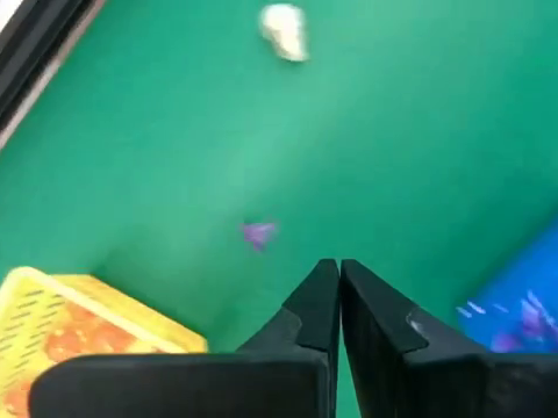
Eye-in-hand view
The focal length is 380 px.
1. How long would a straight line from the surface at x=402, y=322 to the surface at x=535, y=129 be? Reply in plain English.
Just about 234 mm.
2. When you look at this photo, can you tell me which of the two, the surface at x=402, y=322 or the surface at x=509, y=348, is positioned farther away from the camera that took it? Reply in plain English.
The surface at x=509, y=348 is more distant.
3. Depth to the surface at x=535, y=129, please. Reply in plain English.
The camera is 235 mm from the surface at x=535, y=129.
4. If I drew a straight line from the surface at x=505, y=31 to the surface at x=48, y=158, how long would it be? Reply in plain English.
It's about 296 mm.
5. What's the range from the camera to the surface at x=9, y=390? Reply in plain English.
The surface at x=9, y=390 sits about 219 mm away.
